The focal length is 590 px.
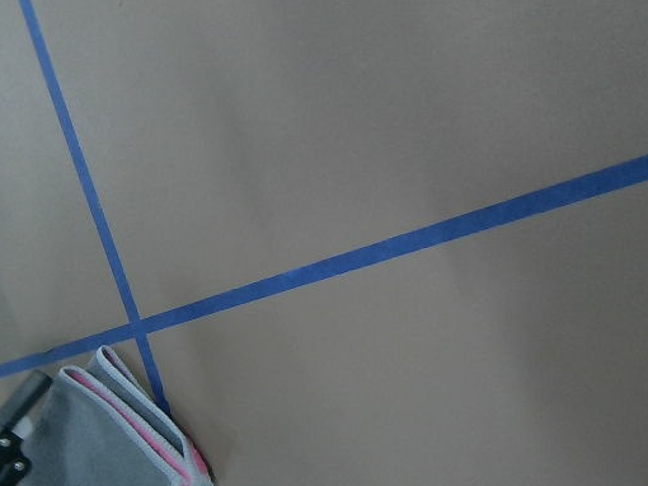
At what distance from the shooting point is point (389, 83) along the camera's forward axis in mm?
286

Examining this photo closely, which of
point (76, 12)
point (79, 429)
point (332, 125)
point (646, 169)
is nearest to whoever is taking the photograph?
point (646, 169)

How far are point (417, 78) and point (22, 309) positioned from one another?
0.34 metres

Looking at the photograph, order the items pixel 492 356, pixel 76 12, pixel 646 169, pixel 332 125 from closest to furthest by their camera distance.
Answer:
pixel 646 169 → pixel 492 356 → pixel 332 125 → pixel 76 12

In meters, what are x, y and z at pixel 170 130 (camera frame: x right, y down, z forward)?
(-0.091, -0.067, 0.348)

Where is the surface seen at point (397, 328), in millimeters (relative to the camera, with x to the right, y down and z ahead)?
(38, 44, 302)

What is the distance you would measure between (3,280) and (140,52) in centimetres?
21.2

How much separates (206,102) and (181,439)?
20.9 centimetres

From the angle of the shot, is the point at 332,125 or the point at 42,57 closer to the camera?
the point at 332,125

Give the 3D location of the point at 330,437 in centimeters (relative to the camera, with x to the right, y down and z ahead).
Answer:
(0.4, 10.9, 32.8)

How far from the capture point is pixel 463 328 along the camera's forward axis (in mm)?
287

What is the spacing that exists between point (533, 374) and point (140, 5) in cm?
29.7

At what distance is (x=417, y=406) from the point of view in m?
0.30

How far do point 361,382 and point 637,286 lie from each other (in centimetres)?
14.2

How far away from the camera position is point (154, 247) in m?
0.37

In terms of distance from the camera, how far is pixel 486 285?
0.28 meters

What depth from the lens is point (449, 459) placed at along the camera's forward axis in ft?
0.98

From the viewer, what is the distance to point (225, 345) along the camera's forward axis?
352 millimetres

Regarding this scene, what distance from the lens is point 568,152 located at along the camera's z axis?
25.6cm

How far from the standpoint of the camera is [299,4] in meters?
0.30

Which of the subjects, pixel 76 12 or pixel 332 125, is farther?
pixel 76 12

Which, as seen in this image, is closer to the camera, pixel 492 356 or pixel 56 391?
pixel 492 356

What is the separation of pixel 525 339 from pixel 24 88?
0.36 meters
